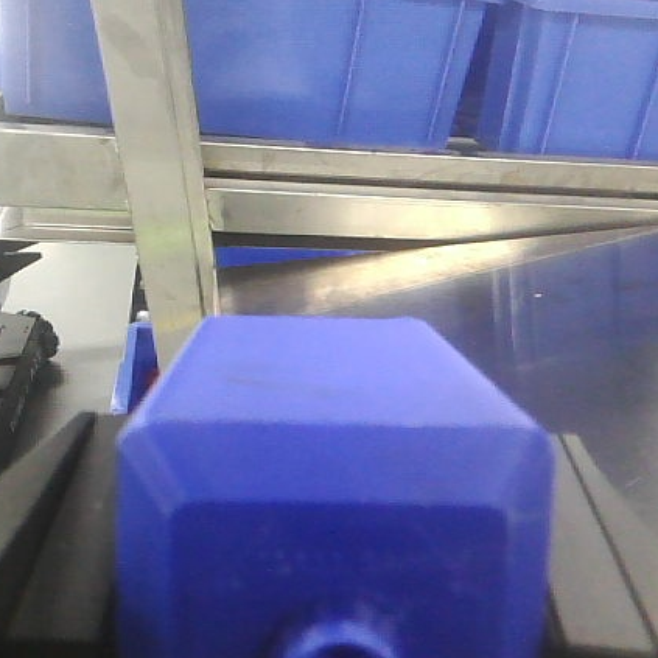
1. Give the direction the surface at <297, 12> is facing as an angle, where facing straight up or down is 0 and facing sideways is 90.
Around 87 degrees.
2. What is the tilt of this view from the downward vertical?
Around 60 degrees.
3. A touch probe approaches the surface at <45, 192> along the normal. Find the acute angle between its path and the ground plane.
Around 0 degrees.
